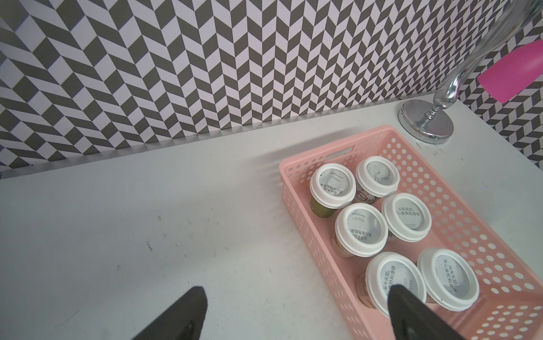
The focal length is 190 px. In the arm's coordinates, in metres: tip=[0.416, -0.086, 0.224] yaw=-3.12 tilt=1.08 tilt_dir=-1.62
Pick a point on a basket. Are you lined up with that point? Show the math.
Basket: pixel (338, 144)
Going straight down, the gripper lands at: (267, 310)
Error right in the image ≈ 0.110 m
Error up in the image ≈ 0.226 m
Image right, in the arm's axes = (cos(yaw), sin(yaw)) = (cos(-3.12), sin(-3.12)) = (-1.000, -0.022)
Image up, in the arm's axes = (-sin(yaw), cos(yaw)) = (0.022, -1.000)
Move = error right × image right + error up × image up = 0.110 × (-1.000, -0.022) + 0.226 × (0.022, -1.000) = (-0.105, -0.228) m
Goal = tip + move = (0.416, -0.086) + (-0.105, -0.228) = (0.311, -0.314) m
Length of the move = √((-0.105)² + (-0.228)²) = 0.251 m
Lined up (within 0.02 m)? 0.251 ≥ 0.02, so no
